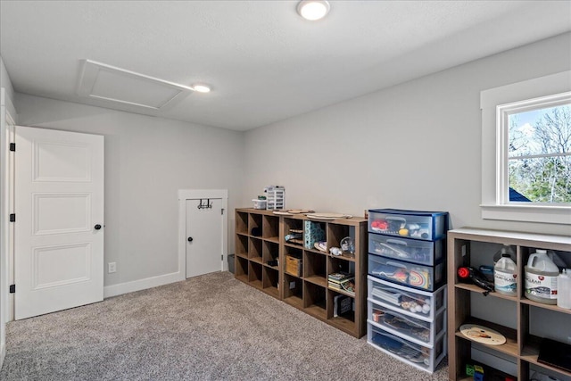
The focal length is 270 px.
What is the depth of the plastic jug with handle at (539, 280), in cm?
159.5
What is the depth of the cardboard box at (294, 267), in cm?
310.0
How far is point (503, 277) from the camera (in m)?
1.732
